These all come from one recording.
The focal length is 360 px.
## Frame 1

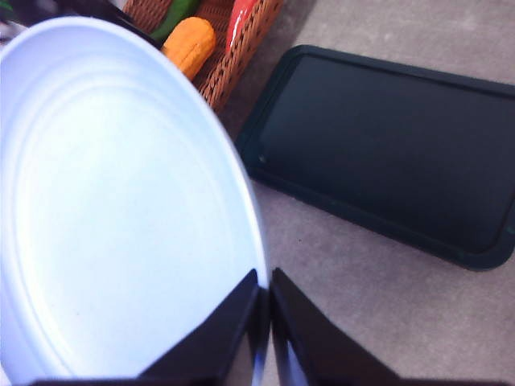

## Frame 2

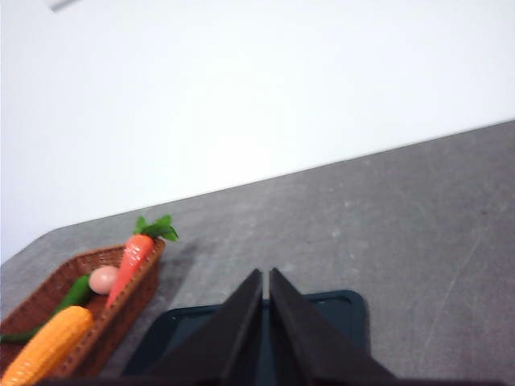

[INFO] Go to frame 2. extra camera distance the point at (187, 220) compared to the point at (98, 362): 0.347 meters
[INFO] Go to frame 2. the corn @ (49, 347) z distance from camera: 0.424 meters
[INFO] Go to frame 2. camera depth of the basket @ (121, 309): 0.453 meters
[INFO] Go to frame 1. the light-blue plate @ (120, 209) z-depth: 0.161 meters
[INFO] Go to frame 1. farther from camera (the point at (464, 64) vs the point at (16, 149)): the point at (464, 64)
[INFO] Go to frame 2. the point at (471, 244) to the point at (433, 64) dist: 0.383 meters
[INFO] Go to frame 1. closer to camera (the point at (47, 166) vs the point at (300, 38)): the point at (47, 166)
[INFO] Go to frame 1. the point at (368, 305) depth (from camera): 0.299 meters
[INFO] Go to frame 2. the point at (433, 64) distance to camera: 0.656 meters
